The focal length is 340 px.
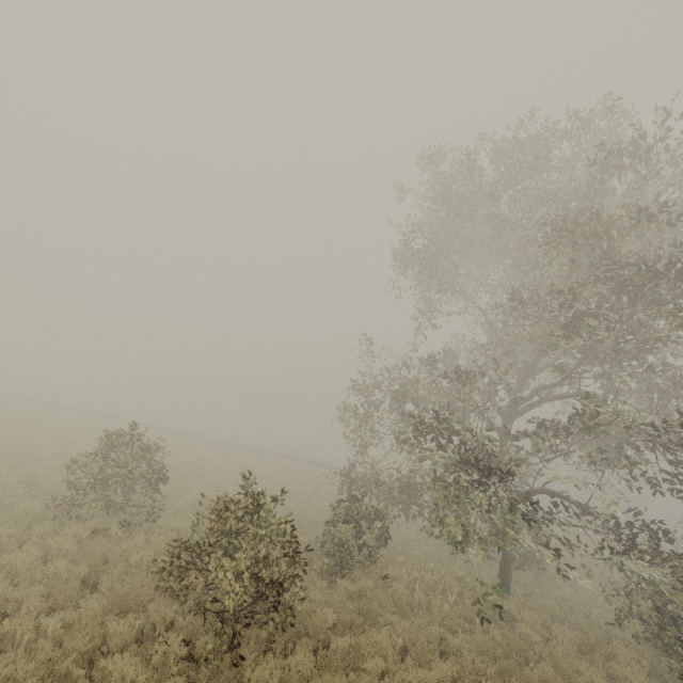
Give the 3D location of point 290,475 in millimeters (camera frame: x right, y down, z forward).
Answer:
(-4101, 10834, 27625)

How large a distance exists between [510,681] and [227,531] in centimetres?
683

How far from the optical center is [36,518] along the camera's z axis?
33.1 ft

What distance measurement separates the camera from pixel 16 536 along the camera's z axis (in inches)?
355

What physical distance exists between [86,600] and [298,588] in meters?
4.66

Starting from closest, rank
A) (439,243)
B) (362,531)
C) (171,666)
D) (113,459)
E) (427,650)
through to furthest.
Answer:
(171,666) → (427,650) → (113,459) → (362,531) → (439,243)

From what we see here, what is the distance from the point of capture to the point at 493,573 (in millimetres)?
14594

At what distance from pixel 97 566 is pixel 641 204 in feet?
65.2

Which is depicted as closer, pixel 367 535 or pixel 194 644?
pixel 194 644

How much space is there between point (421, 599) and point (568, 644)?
13.8 feet

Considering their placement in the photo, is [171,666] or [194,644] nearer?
[171,666]

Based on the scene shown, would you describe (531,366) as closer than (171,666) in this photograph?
No

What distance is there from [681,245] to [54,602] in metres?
15.3

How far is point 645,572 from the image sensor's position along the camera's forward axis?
862 centimetres

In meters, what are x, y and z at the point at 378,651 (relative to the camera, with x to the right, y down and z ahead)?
(0.77, 6.49, 7.14)

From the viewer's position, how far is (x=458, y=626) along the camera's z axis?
953 cm

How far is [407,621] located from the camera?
9008 millimetres

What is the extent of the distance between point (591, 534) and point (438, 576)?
32459 mm

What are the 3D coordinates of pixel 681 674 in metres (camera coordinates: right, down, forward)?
(9.09, 8.92, 9.13)

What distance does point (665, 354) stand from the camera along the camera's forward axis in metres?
14.0

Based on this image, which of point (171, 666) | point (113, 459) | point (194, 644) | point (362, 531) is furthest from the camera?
point (362, 531)

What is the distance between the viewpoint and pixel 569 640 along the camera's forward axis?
10320 millimetres

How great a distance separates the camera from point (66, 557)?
7.92m
